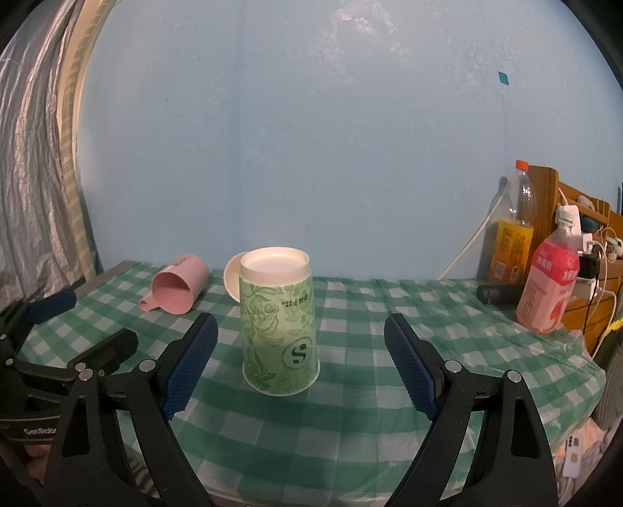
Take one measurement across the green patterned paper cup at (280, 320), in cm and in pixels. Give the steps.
Real span ≈ 6.6 cm
Edges: (241, 328), (314, 314)
Span in the image = √((314 - 241)² + (328 - 314)²) = 74 px
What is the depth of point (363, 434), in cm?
16.2
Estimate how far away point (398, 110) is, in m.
0.356
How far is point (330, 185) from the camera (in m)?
0.419
